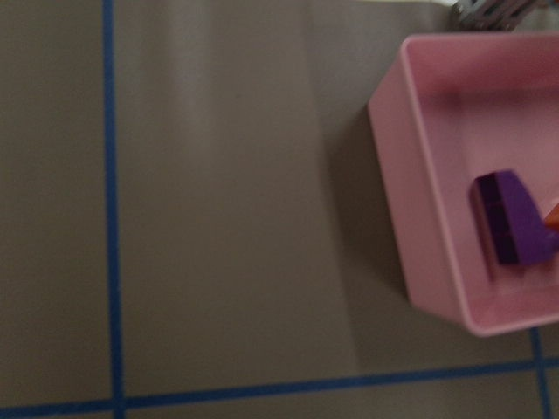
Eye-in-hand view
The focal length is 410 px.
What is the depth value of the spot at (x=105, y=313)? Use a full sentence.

The distance from the camera to the spot at (x=105, y=313) is 35.0 cm.

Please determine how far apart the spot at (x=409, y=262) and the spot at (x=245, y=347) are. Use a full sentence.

The distance of the spot at (x=409, y=262) from the spot at (x=245, y=347) is about 16.7 cm.

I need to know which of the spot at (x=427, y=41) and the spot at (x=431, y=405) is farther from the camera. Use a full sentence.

Of the spot at (x=427, y=41) and the spot at (x=431, y=405), the one sitting further away is the spot at (x=431, y=405).

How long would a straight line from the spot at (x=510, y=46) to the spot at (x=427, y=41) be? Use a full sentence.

The spot at (x=510, y=46) and the spot at (x=427, y=41) are 9.0 cm apart.

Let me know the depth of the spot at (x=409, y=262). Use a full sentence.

The range from the camera to the spot at (x=409, y=262) is 37.1 cm.

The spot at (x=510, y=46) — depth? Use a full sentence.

From where the picture was taken, the spot at (x=510, y=46) is about 35.8 cm away.

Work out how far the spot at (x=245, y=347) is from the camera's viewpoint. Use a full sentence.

The distance between the lens and the spot at (x=245, y=347) is 36.5 cm.

